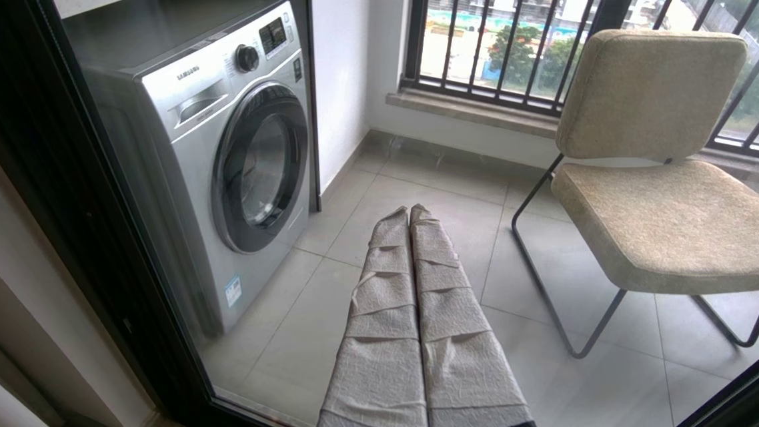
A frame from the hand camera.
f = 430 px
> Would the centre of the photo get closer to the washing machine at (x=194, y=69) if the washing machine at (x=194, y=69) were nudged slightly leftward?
no
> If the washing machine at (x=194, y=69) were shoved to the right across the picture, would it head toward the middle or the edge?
the middle
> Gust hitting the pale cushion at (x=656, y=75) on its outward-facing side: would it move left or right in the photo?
left
